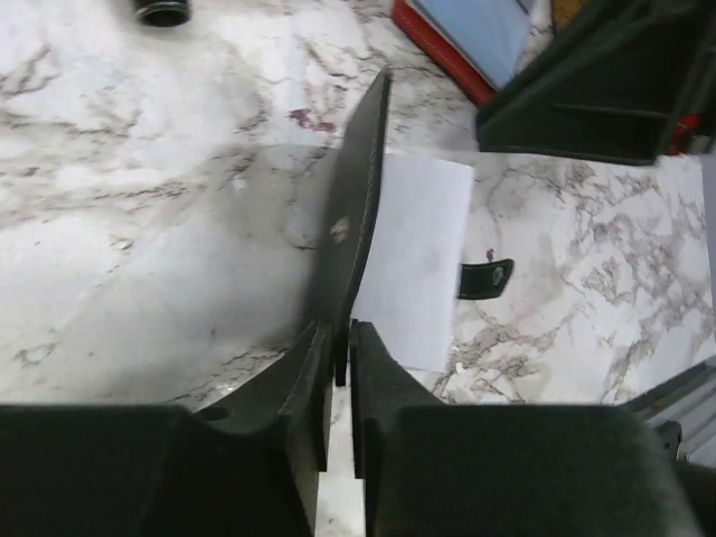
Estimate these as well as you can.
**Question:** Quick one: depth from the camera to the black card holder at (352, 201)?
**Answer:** ~0.157 meters

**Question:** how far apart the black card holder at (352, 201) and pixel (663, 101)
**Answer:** ~0.146 meters

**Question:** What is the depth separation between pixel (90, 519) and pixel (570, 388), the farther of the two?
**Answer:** ~0.312 meters

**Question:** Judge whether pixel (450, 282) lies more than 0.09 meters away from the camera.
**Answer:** Yes

